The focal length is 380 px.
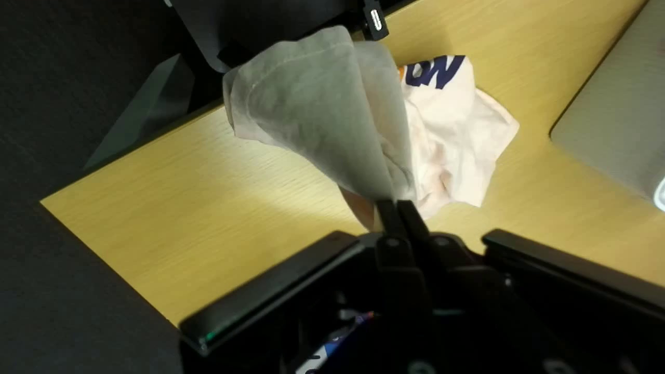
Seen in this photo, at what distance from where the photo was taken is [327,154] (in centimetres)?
17.9

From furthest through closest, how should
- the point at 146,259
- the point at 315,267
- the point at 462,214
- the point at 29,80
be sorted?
1. the point at 29,80
2. the point at 462,214
3. the point at 146,259
4. the point at 315,267

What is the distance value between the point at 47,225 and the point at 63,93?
1.523 ft

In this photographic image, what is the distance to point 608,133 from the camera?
17.49 inches

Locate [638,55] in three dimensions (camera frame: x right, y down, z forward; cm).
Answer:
(35.5, -15.4, 44.4)

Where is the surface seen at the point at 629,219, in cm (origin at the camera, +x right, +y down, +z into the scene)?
(50.0, 5.2, 64.4)

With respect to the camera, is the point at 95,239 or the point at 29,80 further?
the point at 29,80

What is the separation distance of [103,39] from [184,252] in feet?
2.860

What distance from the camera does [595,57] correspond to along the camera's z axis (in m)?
0.479

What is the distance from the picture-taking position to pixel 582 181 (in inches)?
22.66

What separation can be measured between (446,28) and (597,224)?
44.8 centimetres

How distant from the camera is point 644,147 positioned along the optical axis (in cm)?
40.5

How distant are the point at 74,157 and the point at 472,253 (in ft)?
4.403

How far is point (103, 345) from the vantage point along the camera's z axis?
1546 mm

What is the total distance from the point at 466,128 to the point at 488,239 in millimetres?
346

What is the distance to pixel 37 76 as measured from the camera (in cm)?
105.0

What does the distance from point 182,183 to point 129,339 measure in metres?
1.452

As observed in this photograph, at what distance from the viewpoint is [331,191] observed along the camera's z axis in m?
0.482

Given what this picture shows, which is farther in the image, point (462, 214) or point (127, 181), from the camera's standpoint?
point (462, 214)

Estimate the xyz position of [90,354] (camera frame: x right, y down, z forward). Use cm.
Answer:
(-98.9, 67.6, 155.2)

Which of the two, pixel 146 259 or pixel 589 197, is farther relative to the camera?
pixel 589 197

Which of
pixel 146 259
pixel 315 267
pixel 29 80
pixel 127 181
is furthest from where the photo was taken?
pixel 29 80

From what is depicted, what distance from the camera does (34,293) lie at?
1366mm
